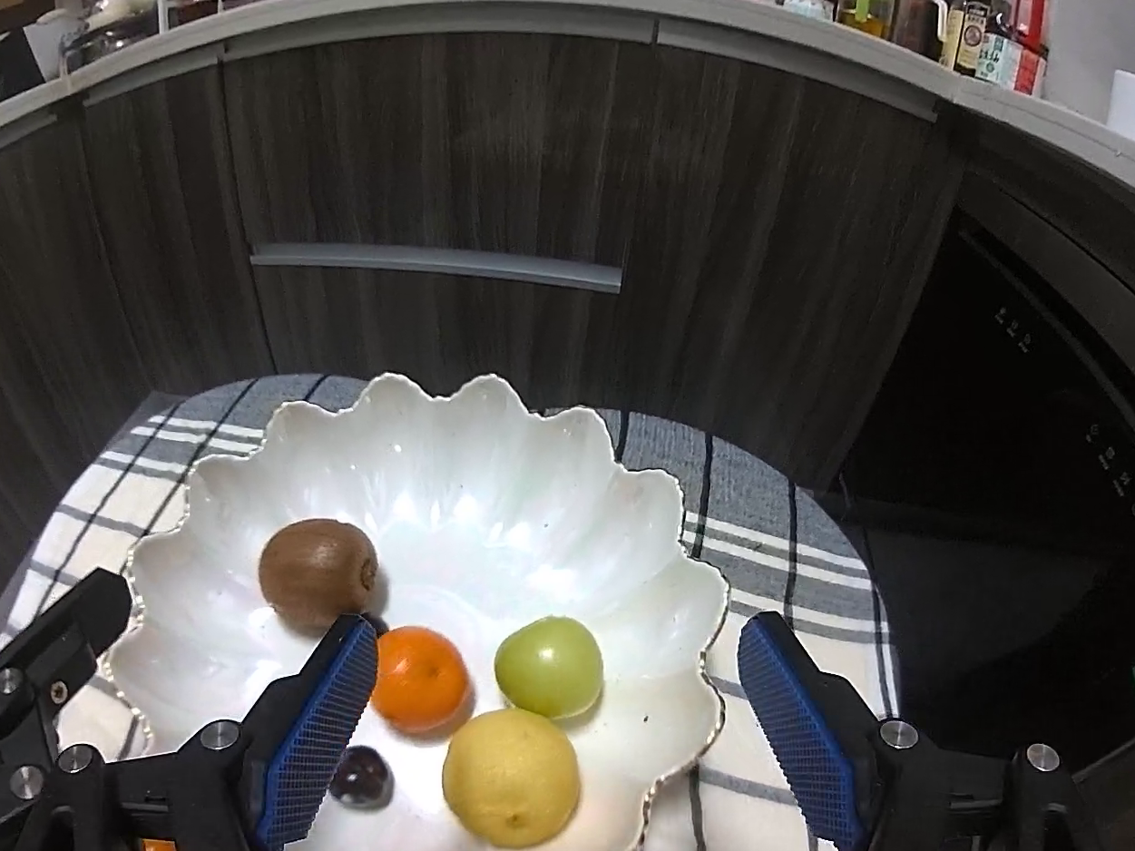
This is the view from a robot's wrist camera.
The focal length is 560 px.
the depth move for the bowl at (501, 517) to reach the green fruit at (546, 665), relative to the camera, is closer
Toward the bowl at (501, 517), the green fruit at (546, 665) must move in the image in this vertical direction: up.
